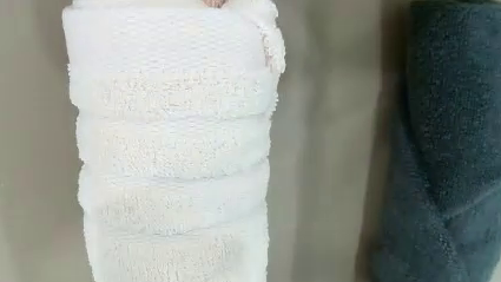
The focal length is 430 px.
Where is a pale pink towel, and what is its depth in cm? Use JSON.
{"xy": [175, 198], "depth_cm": 14.1}
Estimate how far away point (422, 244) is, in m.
0.200
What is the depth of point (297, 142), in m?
0.216
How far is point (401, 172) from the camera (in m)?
0.205
